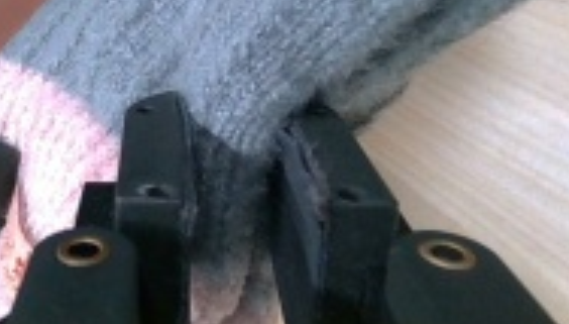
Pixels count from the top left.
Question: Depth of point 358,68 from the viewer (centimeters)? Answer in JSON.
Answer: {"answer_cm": 9.6}

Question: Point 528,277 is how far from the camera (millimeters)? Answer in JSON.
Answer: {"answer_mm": 237}

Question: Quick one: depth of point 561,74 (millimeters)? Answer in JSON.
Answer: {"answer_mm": 259}

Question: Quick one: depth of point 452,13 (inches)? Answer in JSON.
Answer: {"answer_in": 3.7}

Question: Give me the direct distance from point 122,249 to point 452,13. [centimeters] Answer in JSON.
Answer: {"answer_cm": 5.6}

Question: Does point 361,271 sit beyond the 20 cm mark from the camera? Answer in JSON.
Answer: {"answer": false}

